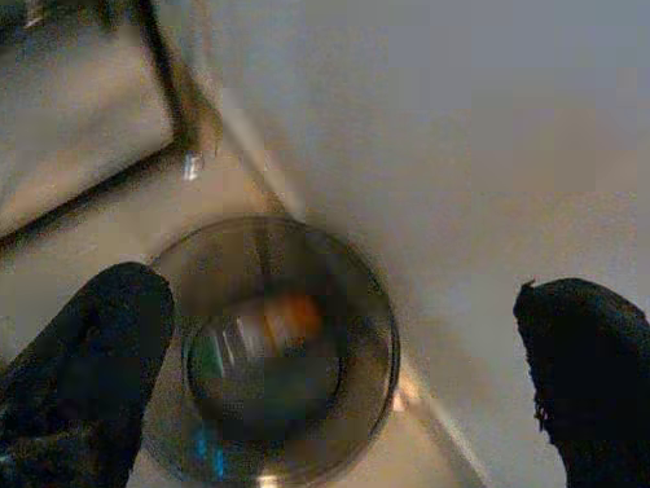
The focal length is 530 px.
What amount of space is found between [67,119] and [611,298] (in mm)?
812

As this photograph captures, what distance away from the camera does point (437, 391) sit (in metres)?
0.550

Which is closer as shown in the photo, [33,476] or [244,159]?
[33,476]

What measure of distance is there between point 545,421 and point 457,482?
2.090 feet

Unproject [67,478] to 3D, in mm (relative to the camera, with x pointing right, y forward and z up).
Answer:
(-31, 61, -28)

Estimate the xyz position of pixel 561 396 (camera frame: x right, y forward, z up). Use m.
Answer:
(0.039, 0.086, -0.025)

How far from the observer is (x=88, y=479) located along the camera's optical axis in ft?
0.208

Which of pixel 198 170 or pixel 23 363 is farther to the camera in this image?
pixel 198 170

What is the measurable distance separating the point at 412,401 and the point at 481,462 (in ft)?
0.391

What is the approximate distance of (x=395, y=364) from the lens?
53.9 centimetres

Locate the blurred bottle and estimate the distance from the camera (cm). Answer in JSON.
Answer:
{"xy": [260, 330], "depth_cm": 65.7}

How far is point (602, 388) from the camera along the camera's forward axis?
0.080m

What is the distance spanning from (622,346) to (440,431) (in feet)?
1.938

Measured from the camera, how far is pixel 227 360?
25.65 inches

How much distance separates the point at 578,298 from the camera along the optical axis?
86mm

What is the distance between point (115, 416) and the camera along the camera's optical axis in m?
0.069

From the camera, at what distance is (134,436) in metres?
0.070
